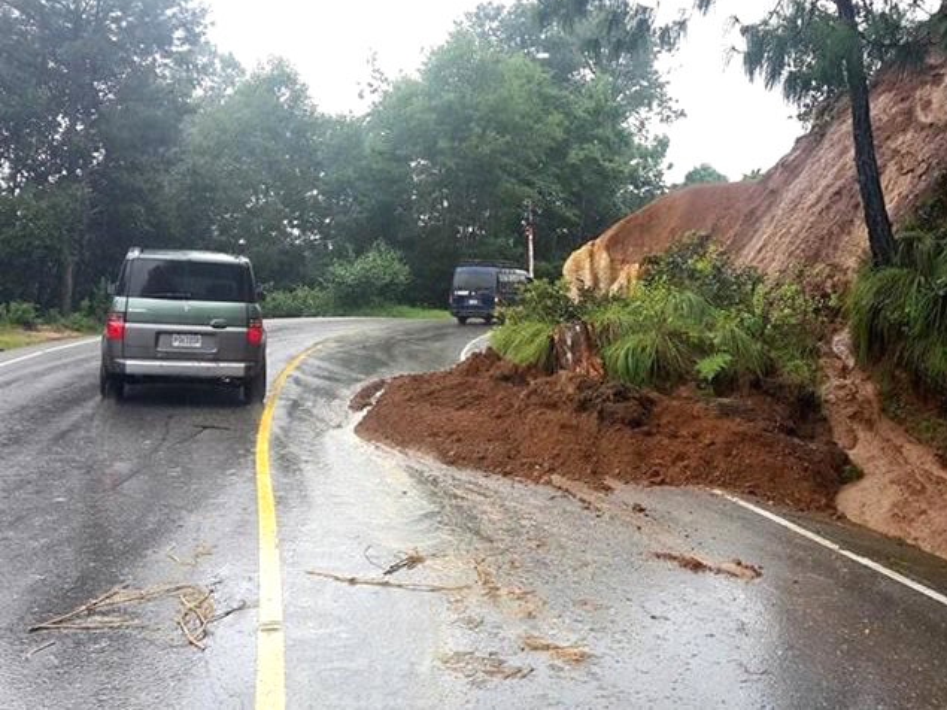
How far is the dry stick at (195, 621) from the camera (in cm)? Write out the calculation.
Endpoints: (197, 585), (194, 646)
Physical span: about 31.8 cm
Span in the image = sqrt((197 - 194)^2 + (646 - 585)^2) = 61 px
Focal length: about 920 px
Depth = focal length * physical span / span in the image = 920 * 31.8 / 61 = 479.6 cm
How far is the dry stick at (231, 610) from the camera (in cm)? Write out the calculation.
Endpoints: (210, 620), (247, 603)
Physical span: about 21.6 cm
Span in the image = sqrt((247 - 210)^2 + (620 - 603)^2) = 41 px
Depth = focal length * physical span / span in the image = 920 * 21.6 / 41 = 484.7 cm
